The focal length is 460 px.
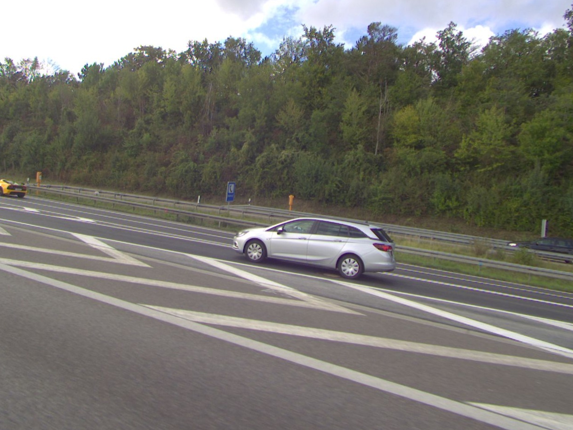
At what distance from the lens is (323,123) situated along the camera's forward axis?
48.3 meters

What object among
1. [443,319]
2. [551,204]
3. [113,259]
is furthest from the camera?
[551,204]

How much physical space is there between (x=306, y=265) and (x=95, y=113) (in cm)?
5672

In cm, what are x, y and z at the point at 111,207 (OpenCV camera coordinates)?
(-1276, -53, 3230)

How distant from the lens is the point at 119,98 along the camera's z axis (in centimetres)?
5937

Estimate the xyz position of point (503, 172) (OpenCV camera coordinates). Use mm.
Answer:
(18989, -3615, 43339)

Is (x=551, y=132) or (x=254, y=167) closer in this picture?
(x=551, y=132)

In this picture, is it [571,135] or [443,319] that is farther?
[571,135]

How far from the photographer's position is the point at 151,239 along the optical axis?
15.4 metres

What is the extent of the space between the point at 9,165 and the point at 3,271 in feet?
204

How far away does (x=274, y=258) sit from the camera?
12885 mm

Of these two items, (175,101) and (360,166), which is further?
(175,101)

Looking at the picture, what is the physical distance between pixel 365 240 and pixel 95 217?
14824 millimetres

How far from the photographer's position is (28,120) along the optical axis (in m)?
61.7

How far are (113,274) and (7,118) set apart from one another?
77.8m

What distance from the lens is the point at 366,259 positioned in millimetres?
12184

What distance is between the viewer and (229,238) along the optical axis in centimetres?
2143

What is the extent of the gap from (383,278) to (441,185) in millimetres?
31969

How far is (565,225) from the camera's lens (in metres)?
39.3

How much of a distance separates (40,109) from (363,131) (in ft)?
162

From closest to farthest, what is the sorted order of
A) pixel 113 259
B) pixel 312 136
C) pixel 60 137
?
pixel 113 259 → pixel 312 136 → pixel 60 137

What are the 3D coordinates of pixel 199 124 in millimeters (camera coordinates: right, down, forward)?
(-10631, -10637, 54811)

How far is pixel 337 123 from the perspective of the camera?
53085 mm
